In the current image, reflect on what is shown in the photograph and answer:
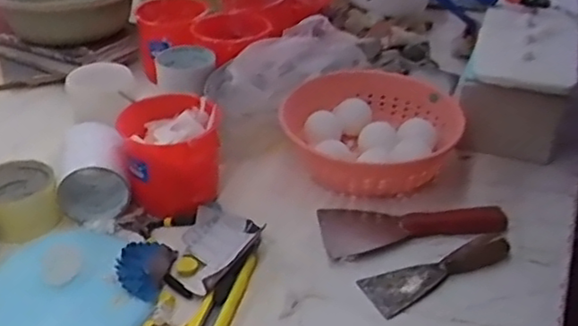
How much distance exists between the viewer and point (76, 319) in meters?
0.654

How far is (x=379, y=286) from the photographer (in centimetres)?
68.5

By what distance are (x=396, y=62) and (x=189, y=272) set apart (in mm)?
512

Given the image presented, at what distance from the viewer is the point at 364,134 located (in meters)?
0.869

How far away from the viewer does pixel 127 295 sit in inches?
25.92

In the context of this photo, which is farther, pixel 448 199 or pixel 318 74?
pixel 318 74

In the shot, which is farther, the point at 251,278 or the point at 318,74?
the point at 318,74

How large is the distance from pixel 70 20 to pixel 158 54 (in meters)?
0.261

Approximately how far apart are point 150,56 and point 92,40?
202mm

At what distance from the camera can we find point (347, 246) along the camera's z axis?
724 millimetres

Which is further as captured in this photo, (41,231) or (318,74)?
(318,74)

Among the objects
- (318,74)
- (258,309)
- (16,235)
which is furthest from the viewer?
(318,74)

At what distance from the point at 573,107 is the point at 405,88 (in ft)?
0.822

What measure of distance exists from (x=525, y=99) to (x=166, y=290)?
536 mm

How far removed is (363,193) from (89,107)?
1.214 ft

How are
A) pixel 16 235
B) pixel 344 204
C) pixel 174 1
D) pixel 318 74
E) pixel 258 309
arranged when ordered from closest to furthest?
1. pixel 258 309
2. pixel 16 235
3. pixel 344 204
4. pixel 318 74
5. pixel 174 1

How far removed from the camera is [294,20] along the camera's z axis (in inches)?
40.77

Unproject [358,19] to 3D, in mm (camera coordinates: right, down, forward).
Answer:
(128, -264, 1204)

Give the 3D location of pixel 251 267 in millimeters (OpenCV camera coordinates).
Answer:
(-40, 111, 697)

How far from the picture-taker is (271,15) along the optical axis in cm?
101.5

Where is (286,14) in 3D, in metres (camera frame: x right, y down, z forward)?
(-0.004, -0.233, 1.028)

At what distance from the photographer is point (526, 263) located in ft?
2.329

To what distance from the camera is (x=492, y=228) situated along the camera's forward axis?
75.4 centimetres
